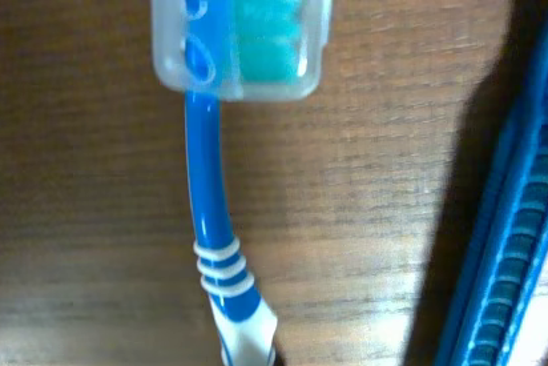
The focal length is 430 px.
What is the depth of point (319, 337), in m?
0.09
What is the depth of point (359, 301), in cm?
9.0
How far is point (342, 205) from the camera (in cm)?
8.3
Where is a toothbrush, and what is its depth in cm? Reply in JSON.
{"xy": [540, 141], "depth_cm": 7.2}
